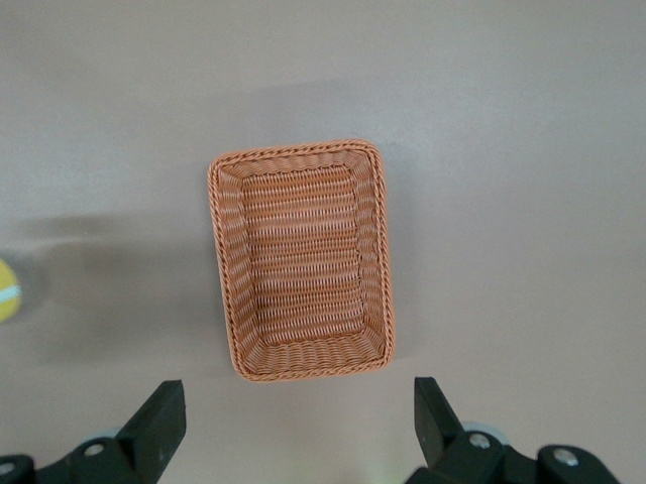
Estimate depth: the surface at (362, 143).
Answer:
53.3cm.
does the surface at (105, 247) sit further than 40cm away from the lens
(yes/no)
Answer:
Yes.
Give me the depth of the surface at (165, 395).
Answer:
13.5cm.
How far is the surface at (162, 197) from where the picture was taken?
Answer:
60.9cm.
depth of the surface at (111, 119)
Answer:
59.1cm.
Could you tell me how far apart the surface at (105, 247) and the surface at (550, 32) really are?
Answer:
75.6cm.
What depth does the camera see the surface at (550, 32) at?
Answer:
57.0cm.
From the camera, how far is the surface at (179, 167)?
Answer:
60.2cm.
